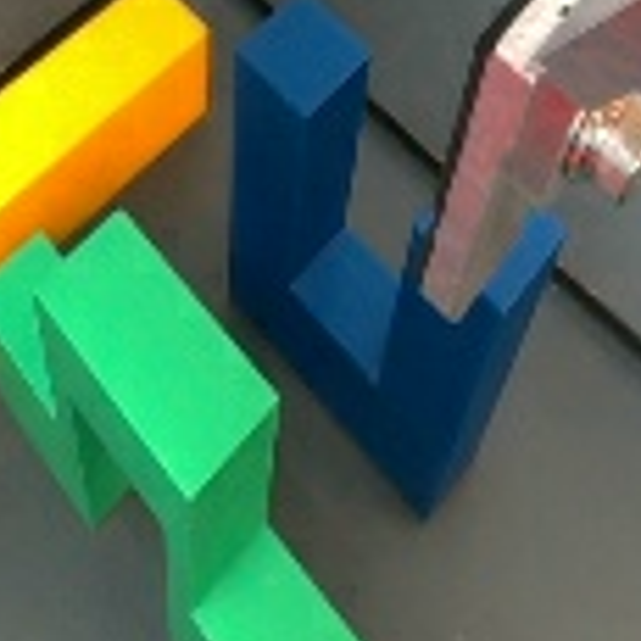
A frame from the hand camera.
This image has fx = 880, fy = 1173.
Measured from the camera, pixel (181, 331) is 8.6 inches away.
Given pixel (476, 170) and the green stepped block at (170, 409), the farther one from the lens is the green stepped block at (170, 409).
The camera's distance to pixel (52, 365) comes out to 9.4 inches.
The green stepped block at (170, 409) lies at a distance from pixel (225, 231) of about 6.1 inches.
